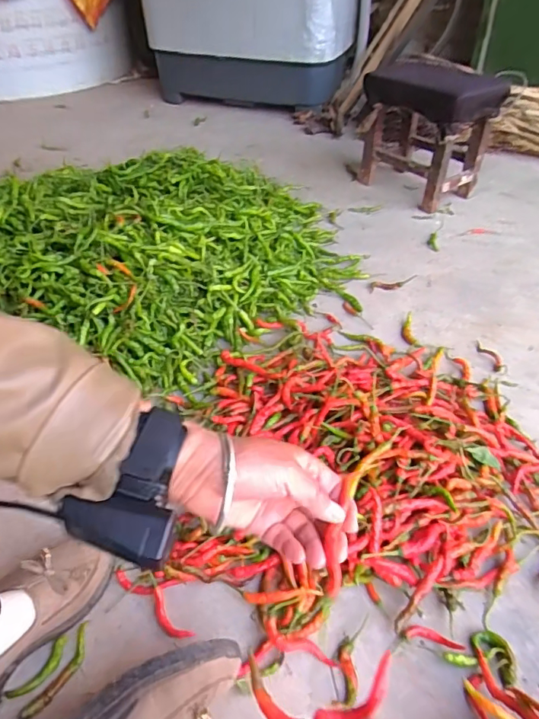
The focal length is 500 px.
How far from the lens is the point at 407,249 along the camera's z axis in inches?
44.63

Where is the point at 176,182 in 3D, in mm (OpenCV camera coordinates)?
(-197, -373, 1064)

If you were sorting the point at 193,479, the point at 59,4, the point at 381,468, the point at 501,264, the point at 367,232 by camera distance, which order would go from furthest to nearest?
the point at 59,4, the point at 367,232, the point at 501,264, the point at 381,468, the point at 193,479

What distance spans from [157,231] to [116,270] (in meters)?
0.116

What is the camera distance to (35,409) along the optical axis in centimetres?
28.8

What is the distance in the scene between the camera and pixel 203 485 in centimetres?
32.2

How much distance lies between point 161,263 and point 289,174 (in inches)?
28.14

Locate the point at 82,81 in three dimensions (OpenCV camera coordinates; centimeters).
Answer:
(-77.6, -115.2, 209.4)

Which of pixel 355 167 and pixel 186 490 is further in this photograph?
pixel 355 167

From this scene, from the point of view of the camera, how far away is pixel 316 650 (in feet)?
1.675

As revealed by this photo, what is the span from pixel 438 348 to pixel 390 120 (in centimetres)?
101.7

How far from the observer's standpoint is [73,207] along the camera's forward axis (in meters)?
0.949

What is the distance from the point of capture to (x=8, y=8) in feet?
6.111

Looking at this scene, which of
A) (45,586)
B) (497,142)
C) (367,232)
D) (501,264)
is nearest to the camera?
(45,586)

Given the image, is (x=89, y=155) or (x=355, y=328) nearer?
(x=355, y=328)

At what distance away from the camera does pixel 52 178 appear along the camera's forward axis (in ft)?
3.552

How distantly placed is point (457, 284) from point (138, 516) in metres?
0.900

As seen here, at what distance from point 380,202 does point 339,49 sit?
67.4 centimetres

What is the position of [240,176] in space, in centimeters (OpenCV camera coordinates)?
(-6.8, -43.6, 120.1)

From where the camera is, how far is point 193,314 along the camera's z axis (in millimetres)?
864

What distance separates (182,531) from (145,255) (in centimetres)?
46.3

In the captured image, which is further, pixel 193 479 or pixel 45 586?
pixel 45 586

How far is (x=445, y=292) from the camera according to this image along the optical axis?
1004mm
